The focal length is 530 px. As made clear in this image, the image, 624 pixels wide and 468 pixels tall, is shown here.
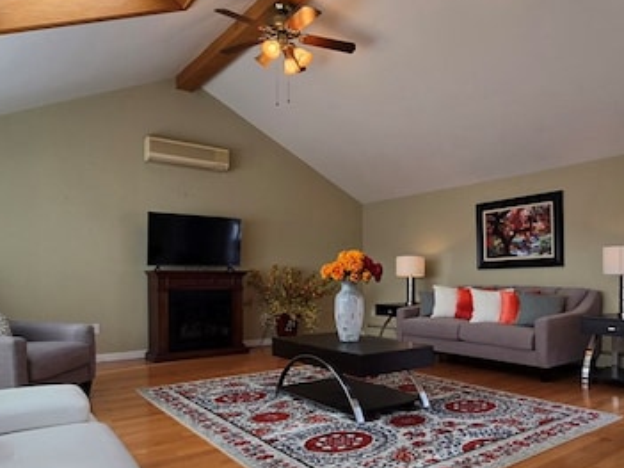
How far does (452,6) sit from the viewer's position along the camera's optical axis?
3880 millimetres

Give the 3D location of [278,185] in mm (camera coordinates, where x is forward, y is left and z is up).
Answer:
(7198, 421, 642)

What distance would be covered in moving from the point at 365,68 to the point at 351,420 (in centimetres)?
325

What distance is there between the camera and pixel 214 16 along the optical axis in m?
4.70

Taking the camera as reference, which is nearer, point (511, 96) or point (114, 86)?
point (511, 96)

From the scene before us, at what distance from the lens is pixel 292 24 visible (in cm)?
435

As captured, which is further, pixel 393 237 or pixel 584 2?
pixel 393 237

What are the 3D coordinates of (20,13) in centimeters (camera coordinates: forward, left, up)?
(377, 191, 146)

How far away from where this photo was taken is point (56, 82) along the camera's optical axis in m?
5.24

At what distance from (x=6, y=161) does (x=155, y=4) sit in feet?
8.09

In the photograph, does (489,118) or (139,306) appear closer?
(489,118)

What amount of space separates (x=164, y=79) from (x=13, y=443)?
17.3 feet

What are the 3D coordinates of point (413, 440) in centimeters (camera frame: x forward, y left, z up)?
(289, -57, -114)

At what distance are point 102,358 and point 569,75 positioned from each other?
17.5 feet

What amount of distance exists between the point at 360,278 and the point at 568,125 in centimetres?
257

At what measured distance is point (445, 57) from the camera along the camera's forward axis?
4452 millimetres

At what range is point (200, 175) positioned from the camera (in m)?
6.64

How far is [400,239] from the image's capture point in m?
7.32

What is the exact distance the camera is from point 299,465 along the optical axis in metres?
2.61

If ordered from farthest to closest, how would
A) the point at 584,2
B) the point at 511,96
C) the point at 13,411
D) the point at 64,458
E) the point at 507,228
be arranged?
the point at 507,228
the point at 511,96
the point at 584,2
the point at 13,411
the point at 64,458

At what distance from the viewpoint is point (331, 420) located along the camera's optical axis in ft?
10.8

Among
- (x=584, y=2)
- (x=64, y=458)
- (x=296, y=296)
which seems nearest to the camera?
(x=64, y=458)

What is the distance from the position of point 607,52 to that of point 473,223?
283 centimetres
